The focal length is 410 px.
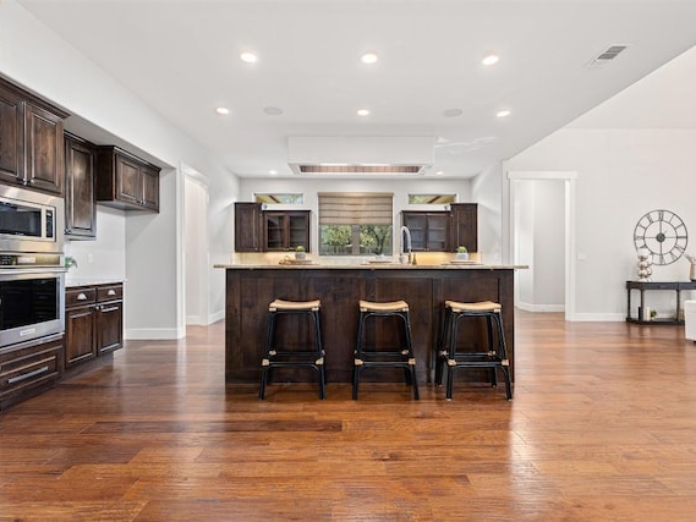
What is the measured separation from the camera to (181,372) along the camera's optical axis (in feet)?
12.9

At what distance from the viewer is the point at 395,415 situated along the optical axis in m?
2.78

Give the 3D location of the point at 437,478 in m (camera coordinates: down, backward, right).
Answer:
(1.05, -1.96, 0.43)

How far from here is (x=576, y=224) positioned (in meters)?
7.06

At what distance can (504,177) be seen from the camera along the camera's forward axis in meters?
7.09

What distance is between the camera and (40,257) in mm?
3203

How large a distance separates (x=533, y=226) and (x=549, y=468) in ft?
24.0

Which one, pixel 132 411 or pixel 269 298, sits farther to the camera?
pixel 269 298

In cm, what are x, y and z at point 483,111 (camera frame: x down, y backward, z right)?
(-172, -468, 157)

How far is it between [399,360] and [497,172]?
5.03 metres

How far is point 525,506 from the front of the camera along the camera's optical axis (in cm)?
173

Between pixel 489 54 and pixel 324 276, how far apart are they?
90.9 inches

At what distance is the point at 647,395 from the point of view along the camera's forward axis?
10.2 ft

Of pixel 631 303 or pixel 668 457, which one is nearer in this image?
pixel 668 457

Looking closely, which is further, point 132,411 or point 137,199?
point 137,199

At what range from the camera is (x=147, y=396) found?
10.7 feet

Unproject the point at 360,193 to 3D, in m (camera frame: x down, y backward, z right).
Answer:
(-1.39, -8.48, 0.26)

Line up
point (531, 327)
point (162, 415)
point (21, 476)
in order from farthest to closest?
point (531, 327) → point (162, 415) → point (21, 476)

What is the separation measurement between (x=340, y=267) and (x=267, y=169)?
4.94 meters

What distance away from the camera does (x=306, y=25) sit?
2.98 m

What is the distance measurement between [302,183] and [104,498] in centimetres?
726

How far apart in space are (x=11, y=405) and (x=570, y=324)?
23.2 ft

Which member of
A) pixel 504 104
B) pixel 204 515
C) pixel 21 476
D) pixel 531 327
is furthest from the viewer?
pixel 531 327
